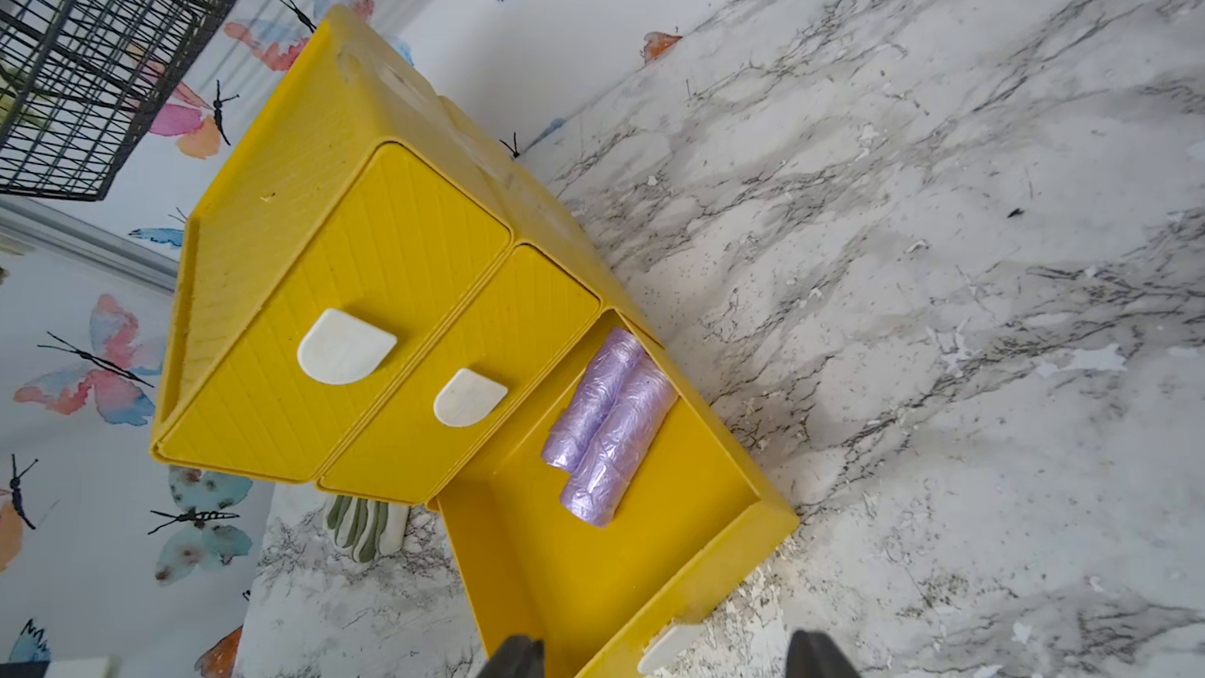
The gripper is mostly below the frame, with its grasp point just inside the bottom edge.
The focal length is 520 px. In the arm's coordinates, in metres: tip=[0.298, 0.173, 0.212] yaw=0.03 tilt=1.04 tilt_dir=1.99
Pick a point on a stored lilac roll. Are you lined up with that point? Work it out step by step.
Stored lilac roll: at (607, 369)
Where the gripper would land if lowered straight down: (882, 657)
Offset right in the picture: about -0.139 m
Offset up in the picture: about 0.160 m
Picture right, in the arm's axes = (cos(yaw), sin(yaw)) = (cos(0.03), sin(0.03)) = (1.000, 0.030)
Picture up, in the arm's axes = (-sin(yaw), cos(yaw)) = (-0.030, 1.000)
Move = offset right * picture right + offset up * picture up = -0.139 * (1.000, 0.030) + 0.160 * (-0.030, 1.000) = (-0.144, 0.156) m
New position = tip + move = (0.298, 0.173) + (-0.144, 0.156) = (0.154, 0.329) m
Length of the move = sqrt((-0.144)^2 + 0.156^2) = 0.212 m
Lined up (within 0.02 m)? 0.212 >= 0.02, so no
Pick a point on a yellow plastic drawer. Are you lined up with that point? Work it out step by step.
Yellow plastic drawer: at (530, 311)
Where the gripper would land if lowered straight down: (882, 657)
Offset right in the picture: about -0.134 m
Offset up in the picture: about 0.160 m
Picture right, in the arm's axes = (cos(yaw), sin(yaw)) = (cos(0.03), sin(0.03)) = (1.000, 0.030)
Picture up, in the arm's axes = (-sin(yaw), cos(yaw)) = (-0.030, 1.000)
Move = offset right * picture right + offset up * picture up = -0.134 * (1.000, 0.030) + 0.160 * (-0.030, 1.000) = (-0.139, 0.156) m
New position = tip + move = (0.298, 0.173) + (-0.139, 0.156) = (0.159, 0.329) m
Length of the move = sqrt((-0.139)^2 + 0.156^2) = 0.209 m
Lined up (within 0.02 m)? 0.209 >= 0.02, so no
